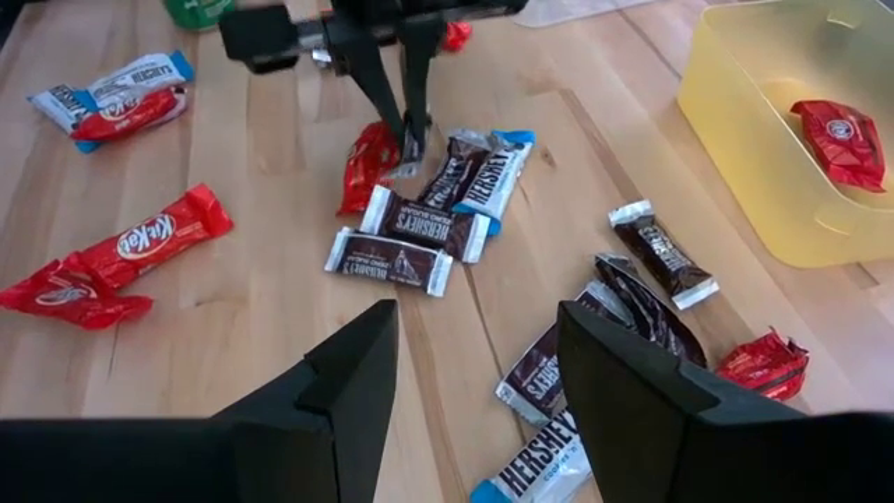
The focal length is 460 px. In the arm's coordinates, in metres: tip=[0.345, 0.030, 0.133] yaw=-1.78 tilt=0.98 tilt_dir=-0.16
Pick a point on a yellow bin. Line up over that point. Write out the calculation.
Yellow bin: pixel (784, 50)
Going straight down, the gripper lands at: (488, 452)
Gap right in the image: about 0.241 m
Gap up in the image: about 0.275 m
Image right, in the arm's axes = (cos(yaw), sin(yaw)) = (cos(-1.78), sin(-1.78)) = (-0.208, -0.978)
Image up, in the arm's axes = (-sin(yaw), cos(yaw)) = (0.978, -0.208)
Move = gap right * image right + gap up * image up = 0.241 * (-0.208, -0.978) + 0.275 * (0.978, -0.208) = (0.219, -0.293) m
Goal = tip + move = (0.345, 0.030) + (0.219, -0.293) = (0.564, -0.263) m
Length of the move = sqrt(0.219^2 + (-0.293)^2) = 0.366 m
Lined up already (within 0.02 m)? 0.366 >= 0.02, so no
